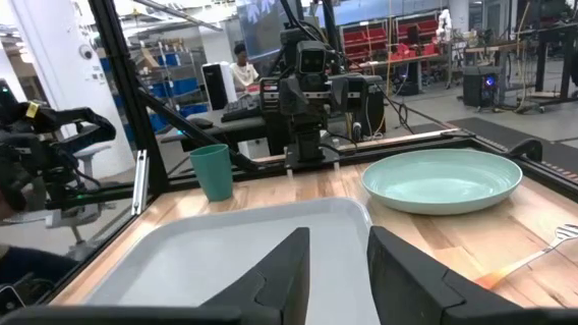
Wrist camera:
### Left or right: where is the fork relative to the jaws?
right

### Is the fork still farther away than 200 mm along the line the tool tip is pointing? Yes or no?
yes

